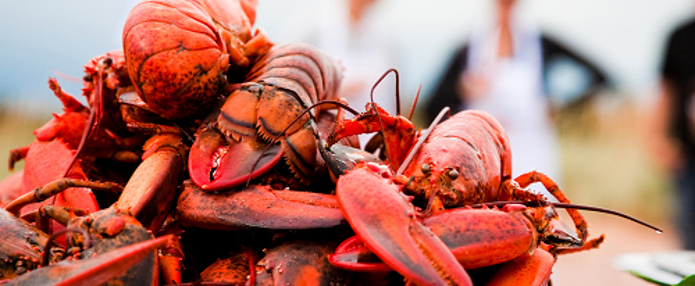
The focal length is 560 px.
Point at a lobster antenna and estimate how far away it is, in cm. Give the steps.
Position in the image: (571, 207)
Edge pixels: (471, 204), (662, 231)
Apparent span = √((662 − 471)² + (231 − 204)²) = 193 px
True span ≈ 13.2 cm
Depth = focal length × true span / apparent span = 560 × 13.2 / 193 = 38.3 cm
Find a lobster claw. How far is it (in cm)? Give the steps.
Position in the image: (228, 160)
Edge pixels: (188, 164), (281, 156)
Apparent span = √((281 − 188)² + (164 − 156)²) = 93 px
True span ≈ 6.4 cm
Depth = focal length × true span / apparent span = 560 × 6.4 / 93 = 38.5 cm
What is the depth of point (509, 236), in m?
0.329
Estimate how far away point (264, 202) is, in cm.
35.6
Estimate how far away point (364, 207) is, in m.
0.312
